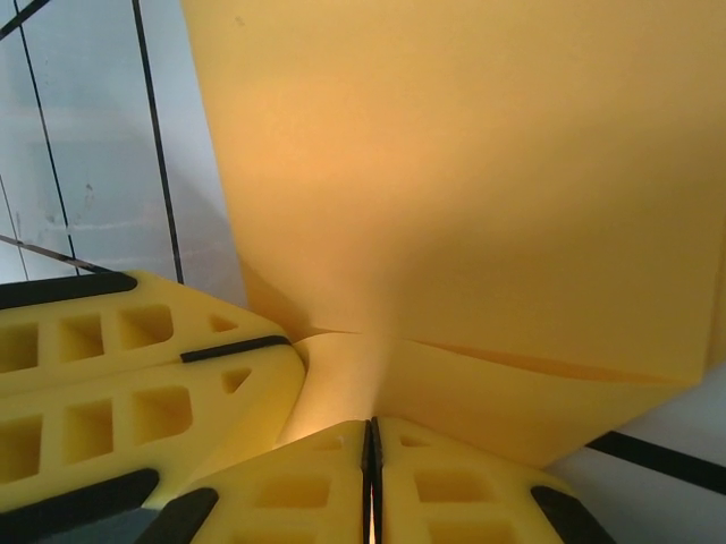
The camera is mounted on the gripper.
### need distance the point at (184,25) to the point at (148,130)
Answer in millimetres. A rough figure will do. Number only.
36

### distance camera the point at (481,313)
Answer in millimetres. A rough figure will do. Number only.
71

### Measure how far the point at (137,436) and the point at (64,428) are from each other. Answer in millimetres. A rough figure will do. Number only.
12

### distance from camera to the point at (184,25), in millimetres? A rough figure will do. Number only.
107

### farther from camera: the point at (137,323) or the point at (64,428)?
point at (137,323)

